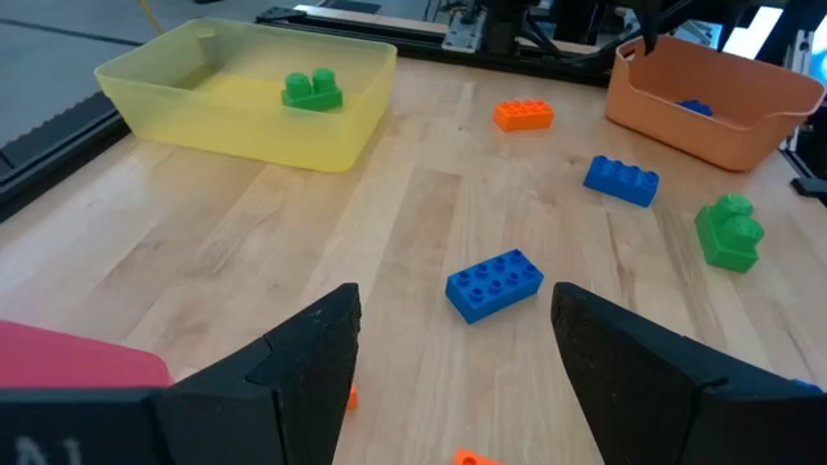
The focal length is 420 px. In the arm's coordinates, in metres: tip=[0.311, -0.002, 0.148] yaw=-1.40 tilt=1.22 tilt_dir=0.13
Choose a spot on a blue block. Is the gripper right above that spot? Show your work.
Blue block: pixel (498, 282)
Spot straight below the gripper: below the image
Gap right in the image ≈ 0.058 m
Gap up in the image ≈ 0.133 m
Image right, in the arm's axes = (cos(yaw), sin(yaw)) = (cos(-1.40), sin(-1.40)) = (0.170, -0.985)
Image up, in the arm's axes = (-sin(yaw), cos(yaw)) = (0.985, 0.170)
Move = gap right × image right + gap up × image up = 0.058 × (0.170, -0.985) + 0.133 × (0.985, 0.170) = (0.141, -0.035) m
New position = tip + move = (0.311, -0.002) + (0.141, -0.035) = (0.452, -0.037) m
Distance to move = √(0.141² + (-0.035)²) = 0.145 m
Lined up (within 0.02 m)? 0.145 ≥ 0.02, so no
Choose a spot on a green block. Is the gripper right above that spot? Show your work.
Green block: pixel (305, 96)
Spot straight below the gripper: below the image
Gap right in the image ≈ -0.126 m
Gap up in the image ≈ 0.394 m
Image right, in the arm's axes = (cos(yaw), sin(yaw)) = (cos(-1.40), sin(-1.40)) = (0.170, -0.985)
Image up, in the arm's axes = (-sin(yaw), cos(yaw)) = (0.985, 0.170)
Move = gap right × image right + gap up × image up = -0.126 × (0.170, -0.985) + 0.394 × (0.985, 0.170) = (0.367, 0.191) m
New position = tip + move = (0.311, -0.002) + (0.367, 0.191) = (0.678, 0.189) m
Distance to move = √(0.367² + 0.191²) = 0.414 m
Lined up (within 0.02 m)? 0.414 ≥ 0.02, so no
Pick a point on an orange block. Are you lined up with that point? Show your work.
Orange block: pixel (518, 114)
Spot straight below the gripper: below the image
Gap right in the image ≈ 0.119 m
Gap up in the image ≈ 0.389 m
Image right, in the arm's axes = (cos(yaw), sin(yaw)) = (cos(-1.40), sin(-1.40)) = (0.170, -0.985)
Image up, in the arm's axes = (-sin(yaw), cos(yaw)) = (0.985, 0.170)
Move = gap right × image right + gap up × image up = 0.119 × (0.170, -0.985) + 0.389 × (0.985, 0.170) = (0.403, -0.051) m
New position = tip + move = (0.311, -0.002) + (0.403, -0.051) = (0.714, -0.053) m
Distance to move = √(0.403² + (-0.051)²) = 0.406 m
Lined up (within 0.02 m)? 0.406 ≥ 0.02, so no
